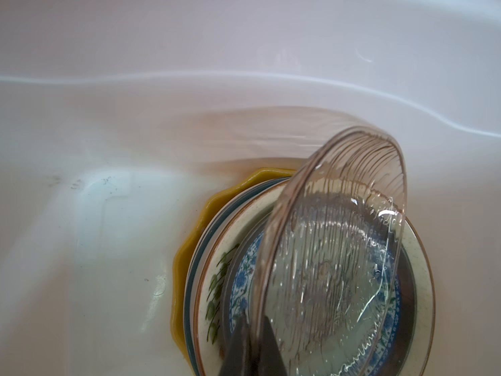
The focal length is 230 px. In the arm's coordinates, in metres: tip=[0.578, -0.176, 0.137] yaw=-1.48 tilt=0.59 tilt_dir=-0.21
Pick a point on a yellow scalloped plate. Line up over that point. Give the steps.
Yellow scalloped plate: at (177, 285)
Spot straight below the gripper: (232, 286)
Offset right in the image ≈ -0.039 m
Offset up in the image ≈ -0.005 m
Image right, in the arm's axes = (cos(yaw), sin(yaw)) = (cos(-1.48), sin(-1.48)) = (0.091, -0.996)
Image up, in the arm's axes = (-sin(yaw), cos(yaw)) = (0.996, 0.091)
Move = offset right · image right + offset up · image up = -0.039 · (0.091, -0.996) + (-0.005) · (0.996, 0.091) = (-0.009, 0.038) m
Target = tip + move = (0.578, -0.176) + (-0.009, 0.038) = (0.569, -0.138) m
Length of the move = √((-0.009)² + 0.038²) = 0.039 m
Lined up before the move (within 0.02 m)? 0.039 ≥ 0.02, so no
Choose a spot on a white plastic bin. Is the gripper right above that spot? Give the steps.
White plastic bin: at (43, 303)
Spot straight below the gripper: (232, 286)
Offset right in the image ≈ -0.142 m
Offset up in the image ≈ -0.018 m
Image right, in the arm's axes = (cos(yaw), sin(yaw)) = (cos(-1.48), sin(-1.48)) = (0.091, -0.996)
Image up, in the arm's axes = (-sin(yaw), cos(yaw)) = (0.996, 0.091)
Move = offset right · image right + offset up · image up = -0.142 · (0.091, -0.996) + (-0.018) · (0.996, 0.091) = (-0.031, 0.140) m
Target = tip + move = (0.578, -0.176) + (-0.031, 0.140) = (0.547, -0.036) m
Length of the move = √((-0.031)² + 0.140²) = 0.143 m
Lined up (within 0.02 m)? 0.143 ≥ 0.02, so no
